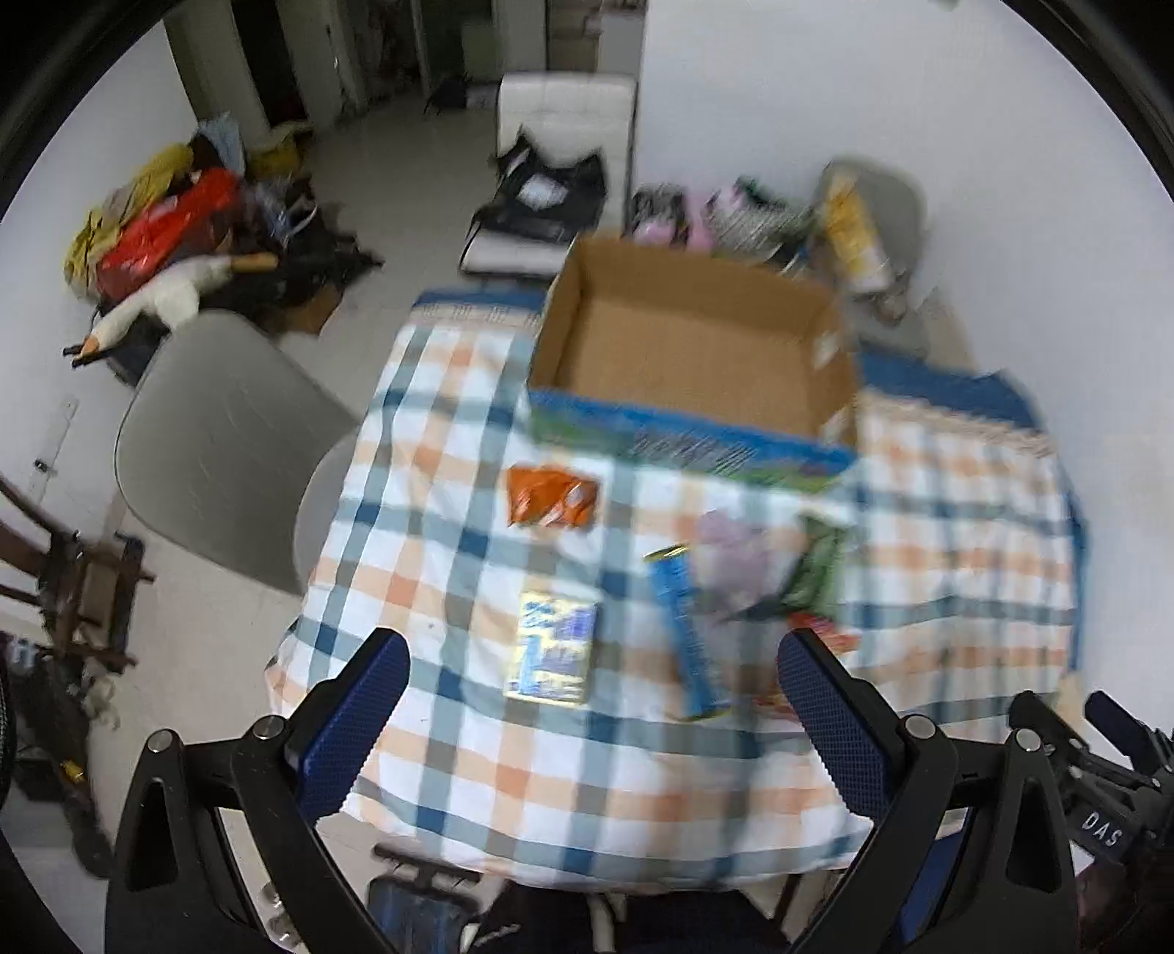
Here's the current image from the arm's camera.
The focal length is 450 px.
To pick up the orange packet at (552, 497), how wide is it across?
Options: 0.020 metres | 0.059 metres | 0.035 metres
0.059 metres

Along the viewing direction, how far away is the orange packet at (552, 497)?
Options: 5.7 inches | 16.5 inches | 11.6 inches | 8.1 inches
16.5 inches

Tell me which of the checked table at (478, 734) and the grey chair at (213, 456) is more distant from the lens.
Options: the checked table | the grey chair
the grey chair

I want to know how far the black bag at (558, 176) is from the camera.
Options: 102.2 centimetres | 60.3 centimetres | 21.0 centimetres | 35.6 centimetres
102.2 centimetres

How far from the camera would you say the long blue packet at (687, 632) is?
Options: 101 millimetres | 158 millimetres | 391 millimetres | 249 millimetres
391 millimetres

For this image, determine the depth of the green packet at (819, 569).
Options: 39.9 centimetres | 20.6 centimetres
39.9 centimetres

